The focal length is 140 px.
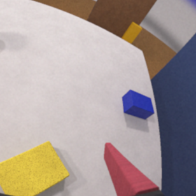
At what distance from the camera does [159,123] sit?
671 mm

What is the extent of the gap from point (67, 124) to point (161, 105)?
57.8 centimetres

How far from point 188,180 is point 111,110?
398mm

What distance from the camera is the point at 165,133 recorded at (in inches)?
24.01

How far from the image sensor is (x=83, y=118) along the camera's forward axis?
313mm

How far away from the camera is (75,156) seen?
25.5 cm

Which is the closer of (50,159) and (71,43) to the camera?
(50,159)

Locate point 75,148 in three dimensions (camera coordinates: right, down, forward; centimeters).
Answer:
(-4.1, 9.9, 26.5)

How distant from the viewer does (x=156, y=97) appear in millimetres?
765

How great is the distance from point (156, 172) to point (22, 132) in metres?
0.34

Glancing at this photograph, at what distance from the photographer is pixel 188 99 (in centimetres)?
55.5

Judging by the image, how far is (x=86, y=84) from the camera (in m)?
0.38

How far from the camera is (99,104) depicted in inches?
14.08

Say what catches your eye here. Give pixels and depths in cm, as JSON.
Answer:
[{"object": "sponge", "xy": [30, 172], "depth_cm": 18.0}, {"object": "block", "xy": [137, 105], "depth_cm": 36.7}]

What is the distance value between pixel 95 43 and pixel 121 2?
123.3cm

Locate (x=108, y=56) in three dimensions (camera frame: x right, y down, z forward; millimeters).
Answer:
(41, -149, 510)

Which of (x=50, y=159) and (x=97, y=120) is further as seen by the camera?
(x=97, y=120)
